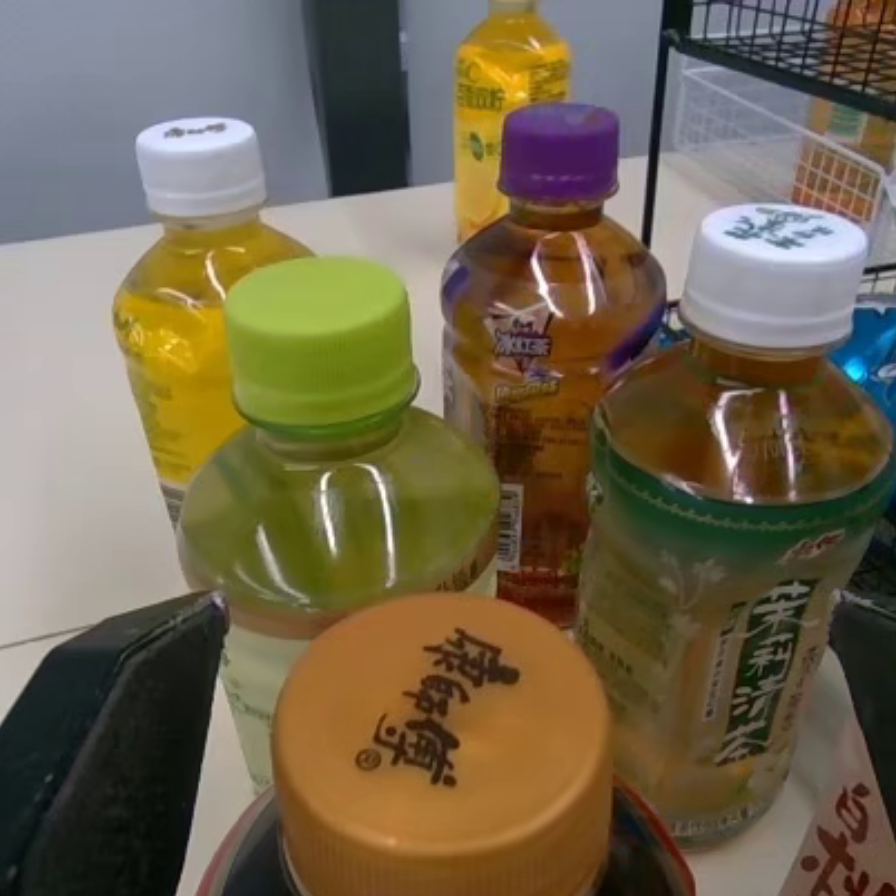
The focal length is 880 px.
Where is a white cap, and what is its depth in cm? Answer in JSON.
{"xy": [776, 268], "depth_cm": 14.7}
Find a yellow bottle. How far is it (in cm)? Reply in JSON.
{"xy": [513, 61], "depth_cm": 44.3}
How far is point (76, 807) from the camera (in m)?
0.062
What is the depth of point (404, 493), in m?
0.149
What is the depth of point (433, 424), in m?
0.162
